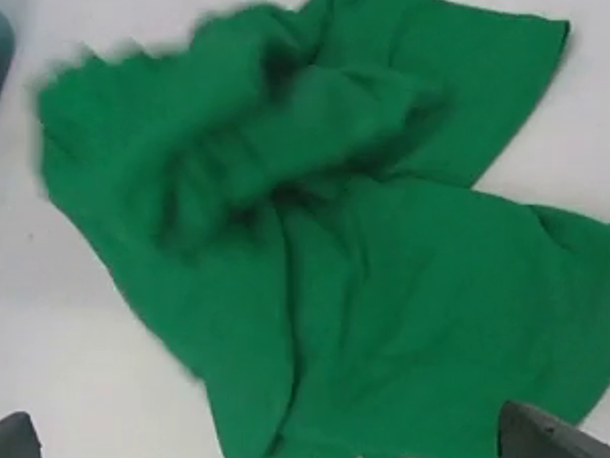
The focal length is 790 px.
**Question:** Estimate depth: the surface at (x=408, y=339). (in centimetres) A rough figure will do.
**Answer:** 40 cm.

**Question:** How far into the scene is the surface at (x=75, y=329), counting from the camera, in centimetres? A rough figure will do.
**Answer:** 57 cm.

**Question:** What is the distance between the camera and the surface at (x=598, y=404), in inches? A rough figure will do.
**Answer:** 14 in.

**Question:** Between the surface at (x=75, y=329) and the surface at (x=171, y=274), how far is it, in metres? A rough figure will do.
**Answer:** 0.16 m.

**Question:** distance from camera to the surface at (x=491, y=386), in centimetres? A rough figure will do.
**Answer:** 37 cm.

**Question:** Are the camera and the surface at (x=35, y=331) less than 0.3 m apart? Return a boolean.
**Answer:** False

